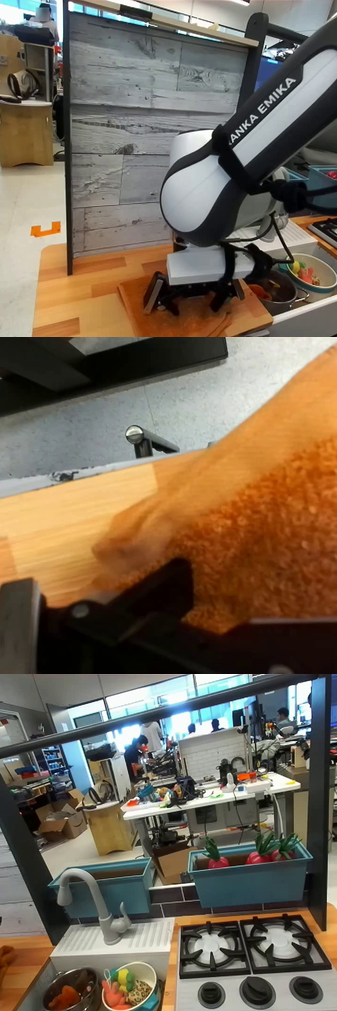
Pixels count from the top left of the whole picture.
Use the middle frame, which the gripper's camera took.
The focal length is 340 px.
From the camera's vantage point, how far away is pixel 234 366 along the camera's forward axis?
703mm

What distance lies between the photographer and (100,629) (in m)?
0.091

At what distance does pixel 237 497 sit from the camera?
0.123 meters

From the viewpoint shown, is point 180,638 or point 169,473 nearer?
point 180,638

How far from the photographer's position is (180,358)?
67.6 cm

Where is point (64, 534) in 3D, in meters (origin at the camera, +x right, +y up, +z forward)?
(-0.043, -0.012, 0.148)

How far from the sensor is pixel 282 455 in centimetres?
11.7

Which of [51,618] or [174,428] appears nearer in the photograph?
[51,618]

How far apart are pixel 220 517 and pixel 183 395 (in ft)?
2.138

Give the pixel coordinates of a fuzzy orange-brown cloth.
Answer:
(305,501)

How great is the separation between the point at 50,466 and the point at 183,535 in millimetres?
740

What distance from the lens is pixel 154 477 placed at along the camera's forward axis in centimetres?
13.7

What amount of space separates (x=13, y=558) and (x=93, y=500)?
0.044 m

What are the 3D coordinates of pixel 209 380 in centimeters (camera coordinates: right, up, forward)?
(8.7, 26.2, 71.7)

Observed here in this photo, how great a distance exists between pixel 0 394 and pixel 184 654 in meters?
0.810

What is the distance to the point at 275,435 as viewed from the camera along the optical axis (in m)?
0.116

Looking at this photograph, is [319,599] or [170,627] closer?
[170,627]

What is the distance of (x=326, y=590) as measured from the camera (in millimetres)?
115
